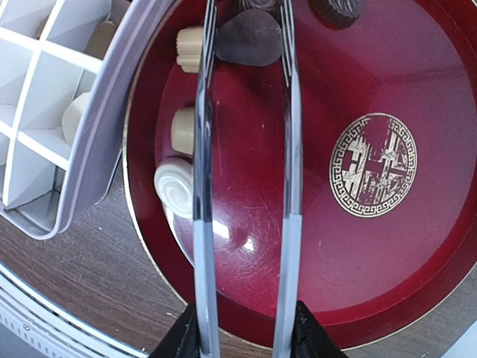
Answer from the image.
Q: How far forward, along the gripper's axis, is the red plate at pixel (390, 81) from the tips of the jaws? I need it in centimetres. Roughly is fine.
A: roughly 9 cm
Q: On which side, left or right, of the fingers is the red plate?
A: right
Q: How far ahead of the fingertips is the white divided box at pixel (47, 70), measured along the gripper's pointing direction? I need it in centimetres. Roughly is fine.
A: roughly 4 cm
Q: How big a vertical shift, in the gripper's own frame, aims the gripper at the white divided box? I need it in centimetres. Roughly is fine.
A: 10 cm up
